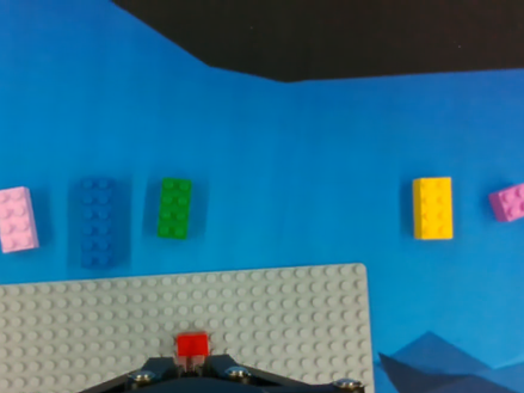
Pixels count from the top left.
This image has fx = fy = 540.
In the real world, how wide is the blue brick at (97, 186)?

Around 1.6 centimeters

The length of the blue brick at (97, 186) is what?

Around 4.8 centimeters

Between the yellow brick at (433, 207) and the blue brick at (97, 186), what's the distance?

Around 17.8 centimeters

What size is the yellow brick at (433, 207) along its longest edge?

Around 3.2 centimeters

